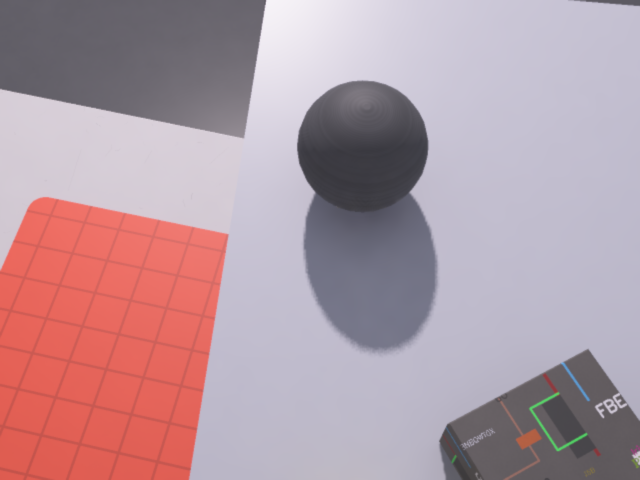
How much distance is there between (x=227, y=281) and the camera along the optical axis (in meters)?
0.46

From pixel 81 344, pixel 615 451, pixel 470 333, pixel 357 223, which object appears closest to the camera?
pixel 615 451

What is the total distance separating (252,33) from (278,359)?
1429mm

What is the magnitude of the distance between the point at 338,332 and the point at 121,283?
375 mm

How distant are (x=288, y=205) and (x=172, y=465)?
1.017 feet

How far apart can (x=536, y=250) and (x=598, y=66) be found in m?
0.13

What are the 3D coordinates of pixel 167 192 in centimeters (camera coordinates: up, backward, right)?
(4.3, -82.4, -13.9)

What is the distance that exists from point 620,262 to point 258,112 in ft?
0.70

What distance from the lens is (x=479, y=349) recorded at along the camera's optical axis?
44.5cm

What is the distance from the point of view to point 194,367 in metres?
0.74

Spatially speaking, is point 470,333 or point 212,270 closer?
point 470,333

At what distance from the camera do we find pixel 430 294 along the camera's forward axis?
0.46m

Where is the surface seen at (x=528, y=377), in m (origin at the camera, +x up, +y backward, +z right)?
(-0.067, -0.438, 0.101)

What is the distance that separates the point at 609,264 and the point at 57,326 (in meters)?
0.47

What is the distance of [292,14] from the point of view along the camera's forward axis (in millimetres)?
546

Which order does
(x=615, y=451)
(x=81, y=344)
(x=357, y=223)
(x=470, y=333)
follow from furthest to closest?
(x=81, y=344) → (x=357, y=223) → (x=470, y=333) → (x=615, y=451)

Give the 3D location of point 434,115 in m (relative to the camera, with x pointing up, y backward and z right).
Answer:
(0.071, -0.512, 0.065)

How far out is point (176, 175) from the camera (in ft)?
2.73

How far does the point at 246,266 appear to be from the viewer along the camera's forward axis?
46.4 centimetres

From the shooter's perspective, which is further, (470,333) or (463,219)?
(463,219)

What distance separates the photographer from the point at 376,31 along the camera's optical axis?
54.1cm

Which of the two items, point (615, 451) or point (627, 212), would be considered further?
point (627, 212)

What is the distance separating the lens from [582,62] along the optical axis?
533 mm
